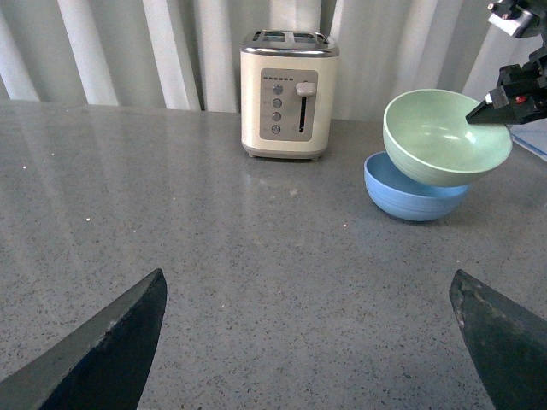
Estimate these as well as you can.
Out of the green bowl at (x=444, y=136) and the spot at (x=130, y=78), the one further from the camera is the spot at (x=130, y=78).
Measured point to point, the green bowl at (x=444, y=136) and the cream toaster at (x=287, y=95) are 23.0 centimeters apart.
The segment joining the spot at (x=308, y=354) and the spot at (x=72, y=16) has a length of 80.5 centimeters.
